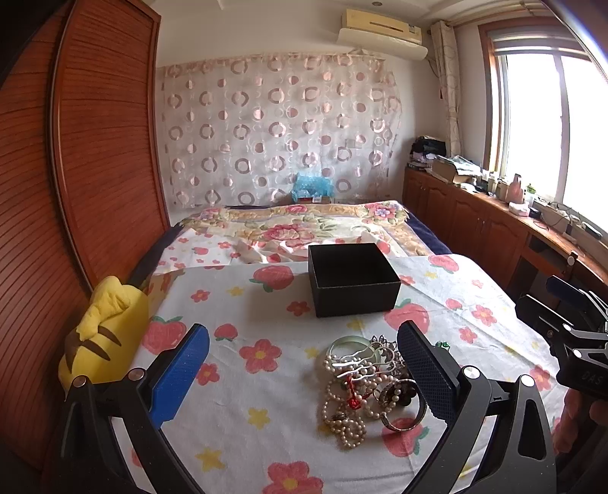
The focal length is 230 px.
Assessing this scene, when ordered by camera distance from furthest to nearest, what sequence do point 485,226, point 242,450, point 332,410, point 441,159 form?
point 441,159 → point 485,226 → point 332,410 → point 242,450

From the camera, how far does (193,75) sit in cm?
144.5

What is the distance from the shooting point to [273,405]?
22.2cm

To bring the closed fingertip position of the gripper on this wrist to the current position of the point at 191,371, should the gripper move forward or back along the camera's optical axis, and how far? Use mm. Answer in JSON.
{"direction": "back", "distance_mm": 46}

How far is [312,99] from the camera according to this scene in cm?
174.1

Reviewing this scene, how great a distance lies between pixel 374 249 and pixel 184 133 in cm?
211.3

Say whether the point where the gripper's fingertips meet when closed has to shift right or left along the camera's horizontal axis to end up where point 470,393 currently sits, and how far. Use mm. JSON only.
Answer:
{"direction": "right", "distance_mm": 52}

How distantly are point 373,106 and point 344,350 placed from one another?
223.7cm

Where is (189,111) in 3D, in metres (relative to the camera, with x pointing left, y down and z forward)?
(1.038, -1.330, 1.624)

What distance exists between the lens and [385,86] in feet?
5.508

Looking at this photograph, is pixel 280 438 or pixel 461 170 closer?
pixel 280 438

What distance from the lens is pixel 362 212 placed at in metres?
1.480

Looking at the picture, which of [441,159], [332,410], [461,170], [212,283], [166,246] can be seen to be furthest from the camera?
[441,159]

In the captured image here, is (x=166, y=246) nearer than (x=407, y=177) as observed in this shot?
Yes

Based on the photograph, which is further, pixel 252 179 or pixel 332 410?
pixel 252 179

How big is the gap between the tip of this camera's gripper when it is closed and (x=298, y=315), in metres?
0.226

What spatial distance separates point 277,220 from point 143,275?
2.732ft

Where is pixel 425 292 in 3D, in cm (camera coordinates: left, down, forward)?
(-22.4, 6.2, 38.5)

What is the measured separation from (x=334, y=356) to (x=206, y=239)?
100.2 cm

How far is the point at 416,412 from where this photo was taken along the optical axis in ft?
0.661

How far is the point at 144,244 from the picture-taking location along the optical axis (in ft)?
3.183

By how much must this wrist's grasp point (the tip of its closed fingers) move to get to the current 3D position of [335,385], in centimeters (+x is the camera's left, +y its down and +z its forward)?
(-3.7, 11.3, 11.1)

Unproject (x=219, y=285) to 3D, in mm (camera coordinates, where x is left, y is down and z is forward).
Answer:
(156, 50, 411)

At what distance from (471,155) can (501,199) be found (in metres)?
0.605

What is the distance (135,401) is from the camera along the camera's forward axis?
48mm

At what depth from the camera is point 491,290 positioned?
377mm

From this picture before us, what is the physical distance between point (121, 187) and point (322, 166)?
1.756m
